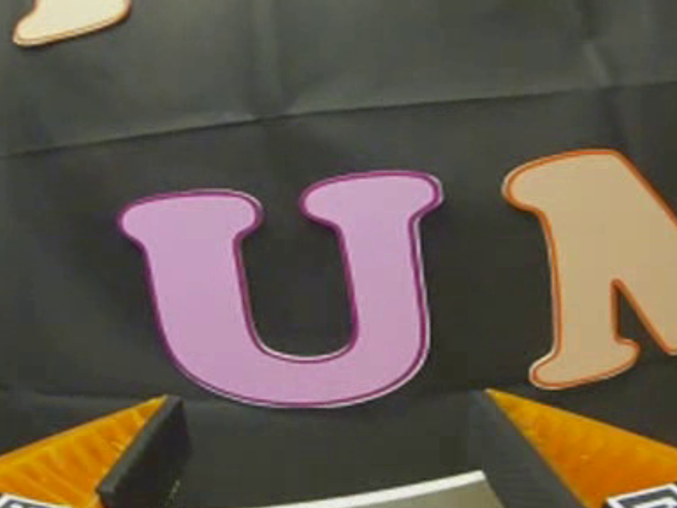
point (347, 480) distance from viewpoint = 19.8 inches
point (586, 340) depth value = 18.8 inches
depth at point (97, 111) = 20.7 inches
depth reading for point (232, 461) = 20.0 inches
